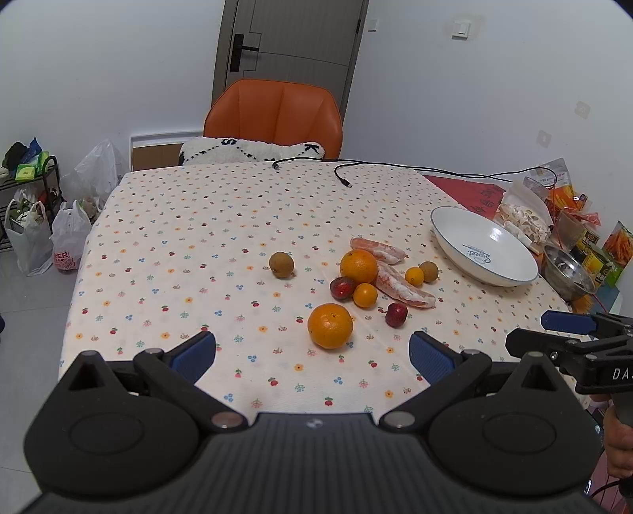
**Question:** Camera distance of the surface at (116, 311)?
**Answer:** That's 9.3 in.

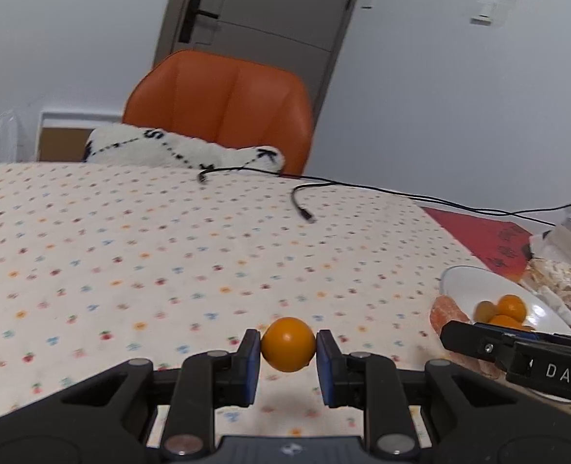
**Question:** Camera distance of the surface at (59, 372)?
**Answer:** That's 6.8 in.

